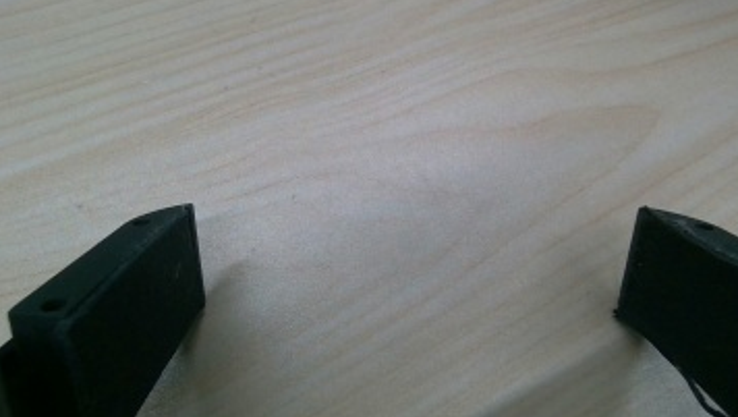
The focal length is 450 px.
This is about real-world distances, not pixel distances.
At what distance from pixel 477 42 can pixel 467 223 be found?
0.06 m

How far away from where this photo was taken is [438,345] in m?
0.10

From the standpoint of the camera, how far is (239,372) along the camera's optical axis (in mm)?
93

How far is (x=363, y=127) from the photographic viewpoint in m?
0.12

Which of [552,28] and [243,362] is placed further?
[552,28]

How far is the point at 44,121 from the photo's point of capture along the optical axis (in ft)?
0.40

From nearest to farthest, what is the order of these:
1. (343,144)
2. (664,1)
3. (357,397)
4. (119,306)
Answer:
(119,306) < (357,397) < (343,144) < (664,1)

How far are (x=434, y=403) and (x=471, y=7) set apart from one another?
11.4 cm

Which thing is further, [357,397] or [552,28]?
[552,28]

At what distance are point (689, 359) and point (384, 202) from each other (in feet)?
0.22

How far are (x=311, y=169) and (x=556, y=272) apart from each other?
6.3 centimetres

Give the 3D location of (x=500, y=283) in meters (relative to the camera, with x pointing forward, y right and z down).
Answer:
(0.100, 0.029, 0.017)

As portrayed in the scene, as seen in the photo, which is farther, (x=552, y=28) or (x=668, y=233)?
(x=552, y=28)

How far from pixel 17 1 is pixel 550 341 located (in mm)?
185

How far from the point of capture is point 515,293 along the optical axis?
99 millimetres

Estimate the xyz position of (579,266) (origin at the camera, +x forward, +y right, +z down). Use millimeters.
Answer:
(102, 48, 13)

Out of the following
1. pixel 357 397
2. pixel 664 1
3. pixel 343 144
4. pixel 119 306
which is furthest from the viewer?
pixel 664 1

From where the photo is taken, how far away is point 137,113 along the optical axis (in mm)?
123

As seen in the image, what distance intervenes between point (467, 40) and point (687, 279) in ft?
0.29

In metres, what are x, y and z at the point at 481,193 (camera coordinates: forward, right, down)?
(0.110, 0.028, -0.004)

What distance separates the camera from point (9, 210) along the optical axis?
0.11 meters

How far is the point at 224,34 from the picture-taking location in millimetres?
135

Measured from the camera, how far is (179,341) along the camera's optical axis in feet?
0.26
